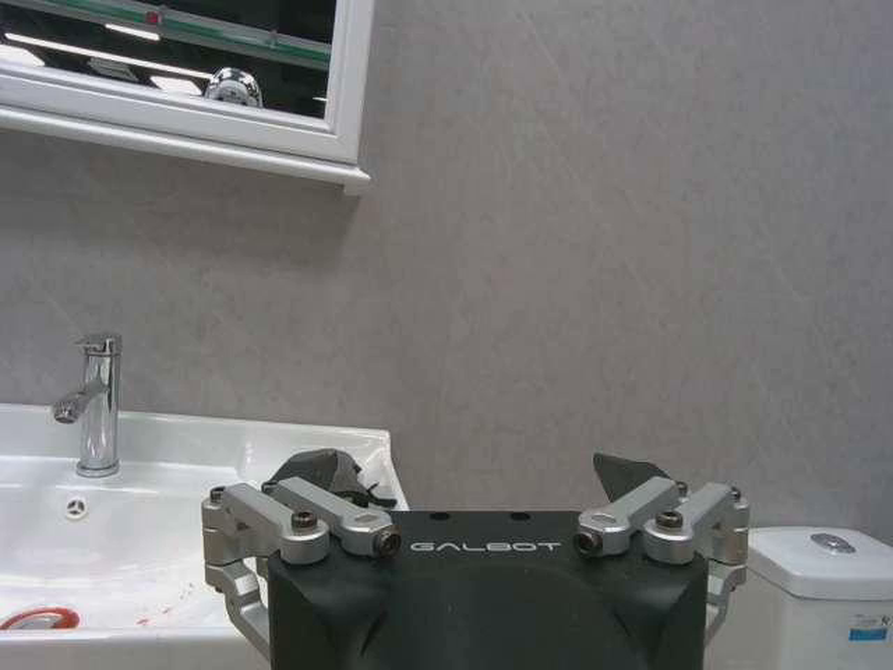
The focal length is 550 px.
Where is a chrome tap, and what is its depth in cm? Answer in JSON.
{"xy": [94, 419], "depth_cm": 69.9}
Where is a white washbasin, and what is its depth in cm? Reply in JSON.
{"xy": [106, 550], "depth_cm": 66.4}
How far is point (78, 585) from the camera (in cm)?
63.8
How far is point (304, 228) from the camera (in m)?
0.807
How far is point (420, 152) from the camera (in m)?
0.831
